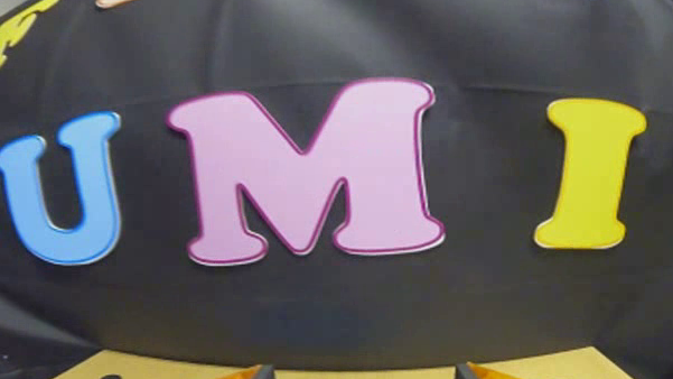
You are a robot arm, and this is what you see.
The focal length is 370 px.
[INFO] measured depth of the surface at 412,46: 54 centimetres
[INFO] measured depth of the surface at 611,294: 60 centimetres
[INFO] measured depth of the surface at 596,170: 55 centimetres
